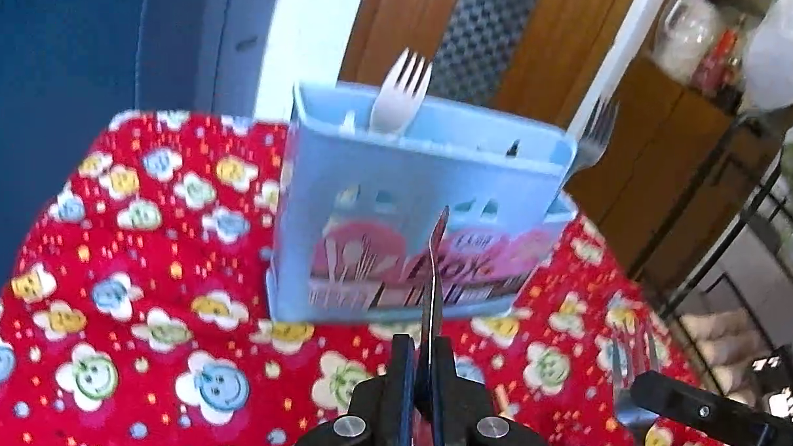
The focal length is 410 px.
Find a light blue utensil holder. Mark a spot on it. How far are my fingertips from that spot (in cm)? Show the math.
Where the fingertips would meet: pixel (425, 347), depth ≈ 13.1 cm
Light blue utensil holder: pixel (362, 199), depth ≈ 18.8 cm
Forward = object depth - fingertip depth = 18.8 - 13.1 = 5.7 cm
Right of the fingertips ≈ -3.0 cm
Down from the fingertips ≈ -5.5 cm
Total distance = √(forward² + right² + down²) = √(5.7² + (-3.0)² + (-5.5)²) = 8.5 cm
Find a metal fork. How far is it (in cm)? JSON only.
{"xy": [636, 418], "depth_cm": 17.9}
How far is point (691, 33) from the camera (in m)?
0.913
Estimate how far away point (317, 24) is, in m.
1.221
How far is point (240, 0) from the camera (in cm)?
87.3
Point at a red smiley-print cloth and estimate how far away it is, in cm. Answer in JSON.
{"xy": [133, 353], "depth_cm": 17.2}
